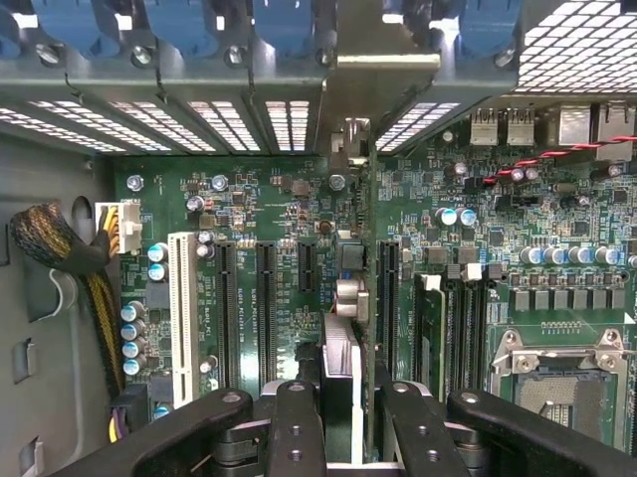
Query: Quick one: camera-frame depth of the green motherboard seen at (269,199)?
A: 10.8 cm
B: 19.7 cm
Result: B
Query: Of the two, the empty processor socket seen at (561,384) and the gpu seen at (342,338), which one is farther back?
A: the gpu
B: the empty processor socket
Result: B
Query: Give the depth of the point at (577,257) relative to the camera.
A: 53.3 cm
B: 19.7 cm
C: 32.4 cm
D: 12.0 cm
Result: B
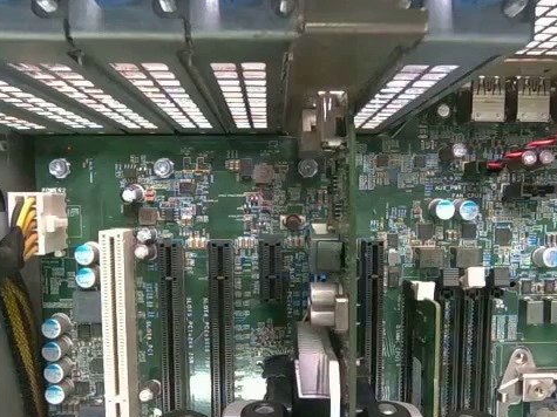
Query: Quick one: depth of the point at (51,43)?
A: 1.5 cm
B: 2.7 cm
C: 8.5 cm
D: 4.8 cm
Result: C
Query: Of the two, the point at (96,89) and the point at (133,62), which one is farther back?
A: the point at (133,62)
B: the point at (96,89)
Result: B
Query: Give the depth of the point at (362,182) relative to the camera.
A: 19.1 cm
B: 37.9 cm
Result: A
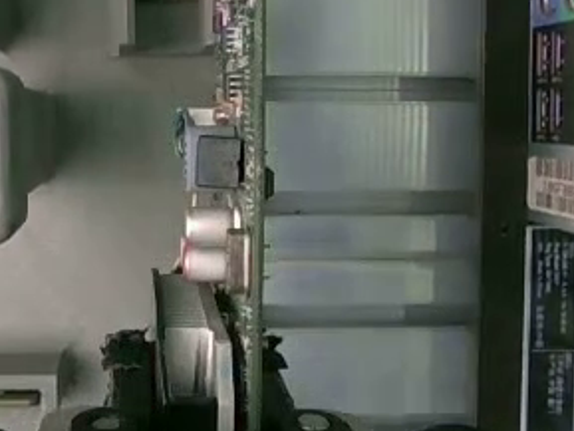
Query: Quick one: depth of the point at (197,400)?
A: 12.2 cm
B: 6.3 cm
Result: A
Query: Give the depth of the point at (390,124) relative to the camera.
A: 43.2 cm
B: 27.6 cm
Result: B
